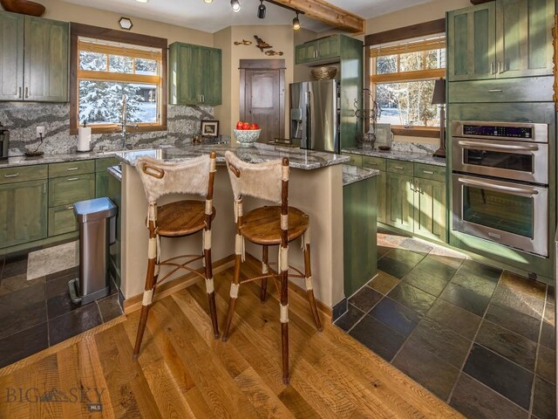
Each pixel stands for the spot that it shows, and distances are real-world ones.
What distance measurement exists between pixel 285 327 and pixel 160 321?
38.4 inches

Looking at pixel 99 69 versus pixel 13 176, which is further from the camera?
pixel 99 69

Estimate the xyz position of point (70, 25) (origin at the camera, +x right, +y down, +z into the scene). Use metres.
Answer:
(-2.50, -2.20, 3.86)

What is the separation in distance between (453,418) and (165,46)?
209 inches

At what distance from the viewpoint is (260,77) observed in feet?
16.5

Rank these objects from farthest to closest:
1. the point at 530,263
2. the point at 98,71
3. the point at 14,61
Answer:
the point at 98,71 > the point at 14,61 > the point at 530,263

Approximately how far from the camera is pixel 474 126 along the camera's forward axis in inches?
120

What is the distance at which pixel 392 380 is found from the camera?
1.75 meters

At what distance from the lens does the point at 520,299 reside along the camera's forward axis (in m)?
2.55

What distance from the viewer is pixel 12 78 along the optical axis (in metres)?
3.44

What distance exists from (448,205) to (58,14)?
4.99m

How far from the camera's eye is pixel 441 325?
2.23 m

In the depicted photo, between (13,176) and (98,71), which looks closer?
(13,176)

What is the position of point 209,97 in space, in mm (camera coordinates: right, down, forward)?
(-1096, -1772, 5090)

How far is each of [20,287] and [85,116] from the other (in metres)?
2.46

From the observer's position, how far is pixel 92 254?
8.04 feet

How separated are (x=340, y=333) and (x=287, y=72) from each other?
13.5 ft

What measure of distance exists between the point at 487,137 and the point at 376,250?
149 cm

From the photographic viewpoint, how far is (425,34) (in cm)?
401

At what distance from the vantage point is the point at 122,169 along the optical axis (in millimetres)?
2279

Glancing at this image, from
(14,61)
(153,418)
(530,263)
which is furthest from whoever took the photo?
(14,61)

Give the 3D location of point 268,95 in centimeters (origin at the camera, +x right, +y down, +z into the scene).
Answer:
(-16, -179, 507)

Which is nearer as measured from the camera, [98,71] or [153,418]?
[153,418]
